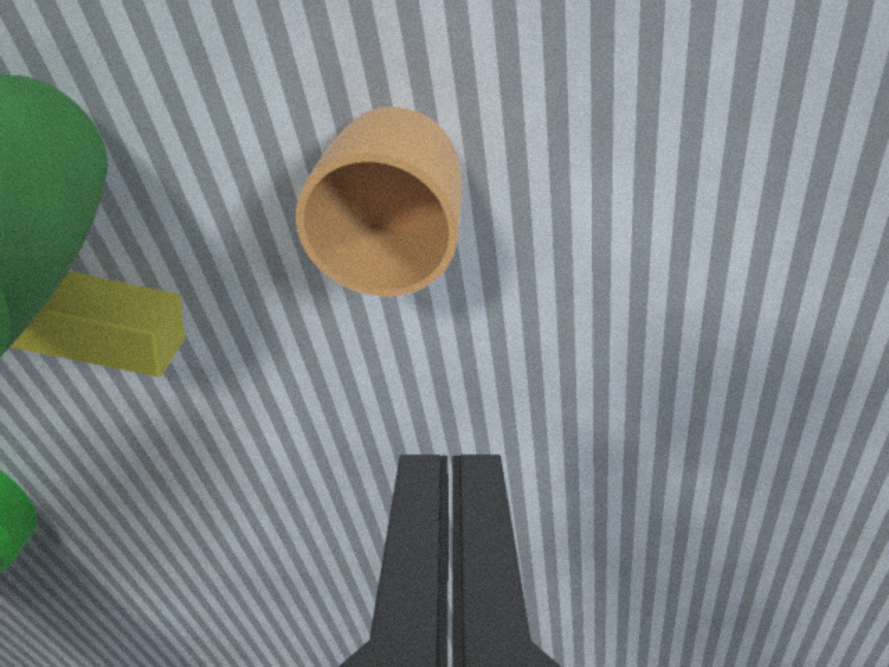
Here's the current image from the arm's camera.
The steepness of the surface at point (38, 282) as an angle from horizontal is 87 degrees.
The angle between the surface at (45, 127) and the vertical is 13 degrees.
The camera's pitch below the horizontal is 50 degrees.
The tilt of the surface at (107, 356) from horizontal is 0 degrees.
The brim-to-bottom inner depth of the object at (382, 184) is 1 in.
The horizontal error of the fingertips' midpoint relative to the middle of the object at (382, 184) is 1 in.
